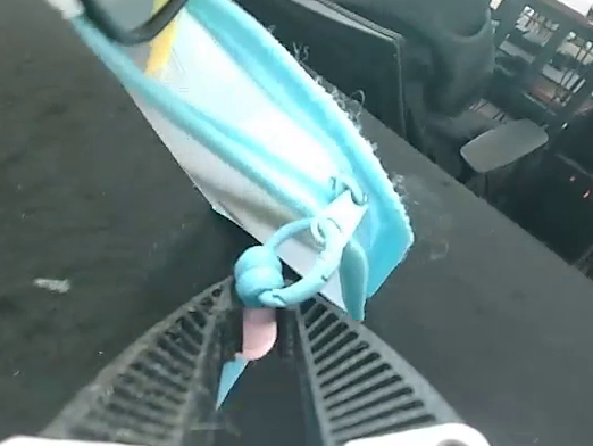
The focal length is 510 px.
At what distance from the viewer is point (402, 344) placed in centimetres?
30.1

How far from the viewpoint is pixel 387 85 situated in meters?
0.624

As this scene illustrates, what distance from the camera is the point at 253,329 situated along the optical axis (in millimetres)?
132

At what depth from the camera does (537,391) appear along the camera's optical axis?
12.23 inches

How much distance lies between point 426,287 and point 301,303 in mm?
230

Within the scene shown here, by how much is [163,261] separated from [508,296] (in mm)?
235

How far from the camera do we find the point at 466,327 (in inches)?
12.90

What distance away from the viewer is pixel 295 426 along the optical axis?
0.808 ft

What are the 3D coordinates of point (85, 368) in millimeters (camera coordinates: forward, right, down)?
(232, -94, 65)

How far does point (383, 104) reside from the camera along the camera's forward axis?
64.3cm

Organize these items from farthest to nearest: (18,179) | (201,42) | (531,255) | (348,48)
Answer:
1. (348,48)
2. (531,255)
3. (18,179)
4. (201,42)

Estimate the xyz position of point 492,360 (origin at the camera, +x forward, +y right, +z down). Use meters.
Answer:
(0.316, 0.118, 0.083)

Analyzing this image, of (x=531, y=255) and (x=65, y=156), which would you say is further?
(x=531, y=255)

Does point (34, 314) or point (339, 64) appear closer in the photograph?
point (34, 314)

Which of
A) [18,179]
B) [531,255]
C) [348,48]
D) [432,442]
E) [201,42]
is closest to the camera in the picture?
[432,442]

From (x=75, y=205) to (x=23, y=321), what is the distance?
0.078 meters

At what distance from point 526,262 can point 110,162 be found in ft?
1.012

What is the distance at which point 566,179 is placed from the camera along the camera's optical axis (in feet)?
3.807

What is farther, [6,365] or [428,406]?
[6,365]

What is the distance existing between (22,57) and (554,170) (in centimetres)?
112.3

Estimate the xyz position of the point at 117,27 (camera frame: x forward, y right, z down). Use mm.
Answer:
(125, -44, -48)

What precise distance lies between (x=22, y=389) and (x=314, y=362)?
0.170 m

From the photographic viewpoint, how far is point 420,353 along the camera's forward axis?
30.1 centimetres
